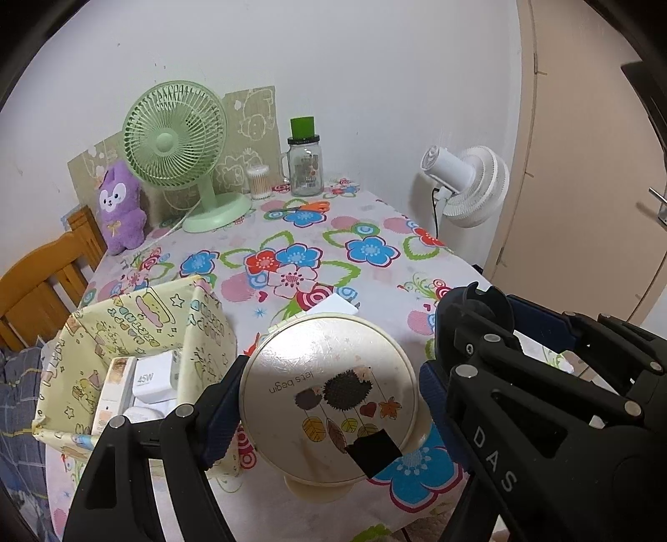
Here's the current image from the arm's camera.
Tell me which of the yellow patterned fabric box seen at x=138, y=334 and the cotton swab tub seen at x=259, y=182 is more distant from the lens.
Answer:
cotton swab tub
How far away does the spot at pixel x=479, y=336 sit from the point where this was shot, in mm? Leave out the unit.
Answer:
96
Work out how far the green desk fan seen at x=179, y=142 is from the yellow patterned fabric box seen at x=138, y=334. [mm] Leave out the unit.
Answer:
315
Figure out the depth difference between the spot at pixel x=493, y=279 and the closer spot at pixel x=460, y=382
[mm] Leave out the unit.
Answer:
1198
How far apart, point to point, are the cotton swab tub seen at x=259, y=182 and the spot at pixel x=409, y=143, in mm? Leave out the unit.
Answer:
506
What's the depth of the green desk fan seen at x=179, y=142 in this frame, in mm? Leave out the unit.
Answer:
315
